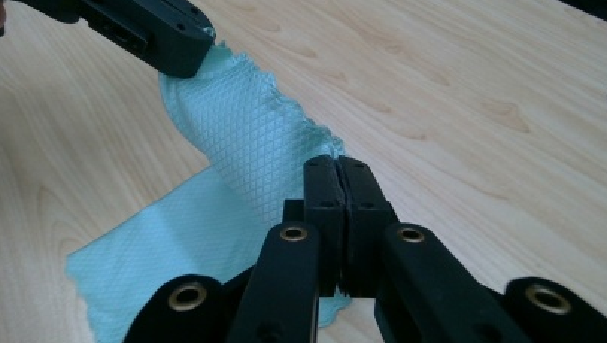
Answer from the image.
How far back is the spot at (297, 45) relative to the spot at (310, 105), as seen by the camera in m? No need to be exact. -> roughly 0.04m
What's the distance between the cloth at pixel (237, 128) and the spot at (310, 105) in m? No need to be exact. -> roughly 0.15m
Depth of the cloth at pixel (237, 128) from the viewer in m? No need to be exact. -> roughly 0.11m
